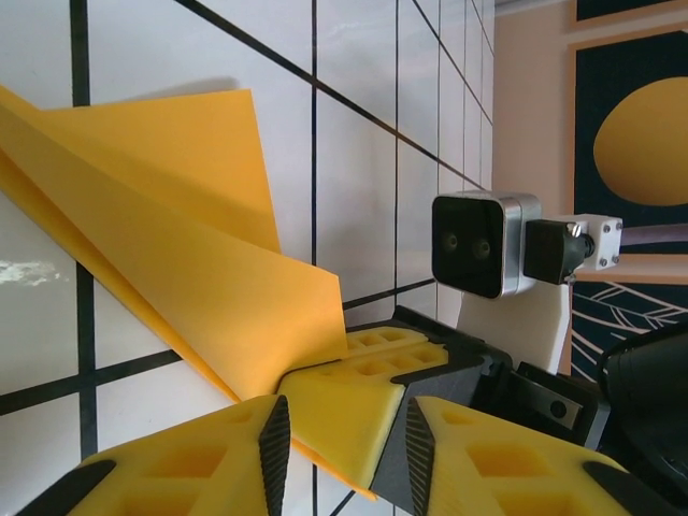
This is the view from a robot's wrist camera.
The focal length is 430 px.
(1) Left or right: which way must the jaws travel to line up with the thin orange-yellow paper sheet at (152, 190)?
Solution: Left
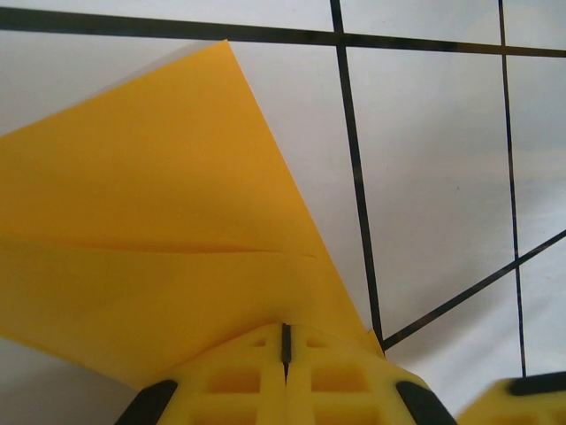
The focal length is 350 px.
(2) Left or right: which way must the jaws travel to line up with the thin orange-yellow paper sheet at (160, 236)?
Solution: Left
